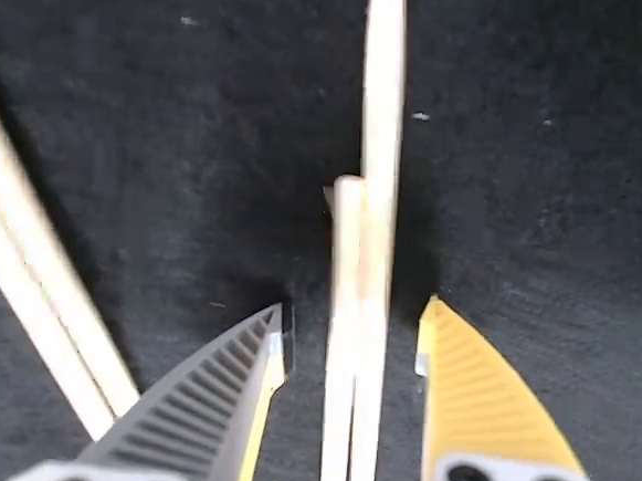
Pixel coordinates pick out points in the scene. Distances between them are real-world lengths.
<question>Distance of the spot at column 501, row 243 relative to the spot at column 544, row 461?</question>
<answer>Roughly 0.05 m in a straight line.</answer>
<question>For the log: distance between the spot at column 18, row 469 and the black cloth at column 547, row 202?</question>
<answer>Roughly 0.15 m in a straight line.</answer>
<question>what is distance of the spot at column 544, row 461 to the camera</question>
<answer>I'd estimate 0.08 m.</answer>
